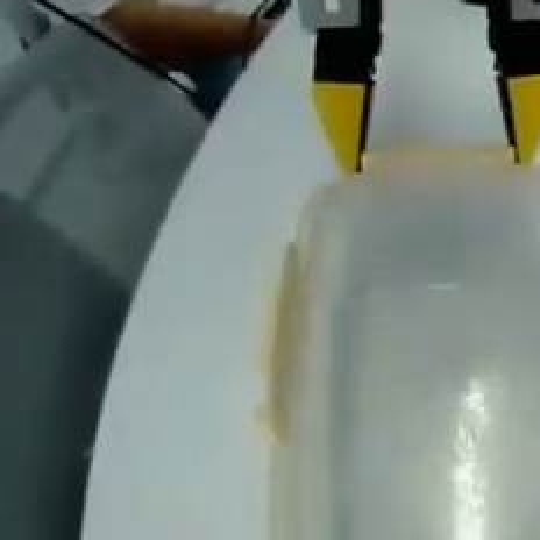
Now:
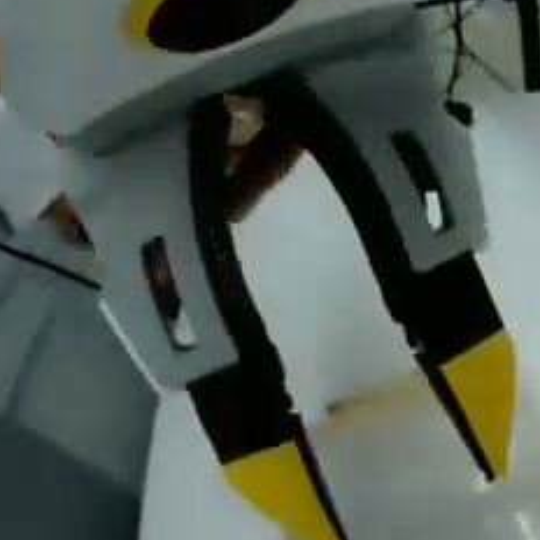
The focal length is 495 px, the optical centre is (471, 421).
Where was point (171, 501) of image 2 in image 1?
[167, 289]
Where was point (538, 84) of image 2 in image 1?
out of view
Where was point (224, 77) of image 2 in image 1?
moved
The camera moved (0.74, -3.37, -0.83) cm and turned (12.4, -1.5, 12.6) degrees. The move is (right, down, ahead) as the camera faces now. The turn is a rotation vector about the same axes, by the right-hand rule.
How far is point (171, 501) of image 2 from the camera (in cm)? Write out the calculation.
Match in image 1: (167, 289)
Lens distortion: too large to triangulate
Depth ≈ 26.8 cm
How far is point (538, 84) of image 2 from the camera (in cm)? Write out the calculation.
Match in image 1: out of view, so can't triangulate
Depth ≈ 70.1 cm
